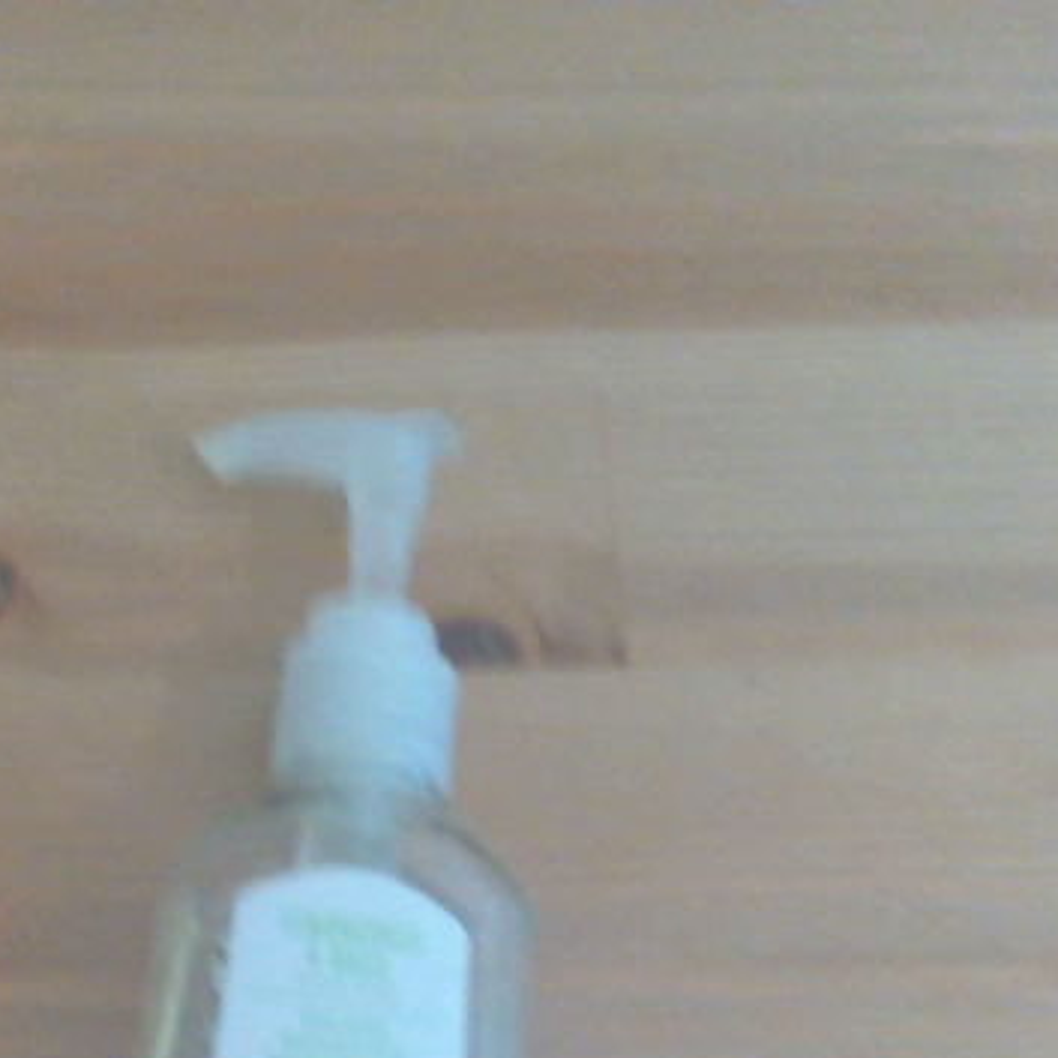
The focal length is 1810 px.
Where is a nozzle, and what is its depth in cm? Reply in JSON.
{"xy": [334, 457], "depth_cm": 31.2}
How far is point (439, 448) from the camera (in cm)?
31.3
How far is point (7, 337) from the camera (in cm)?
31.5
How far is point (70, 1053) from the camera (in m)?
0.282
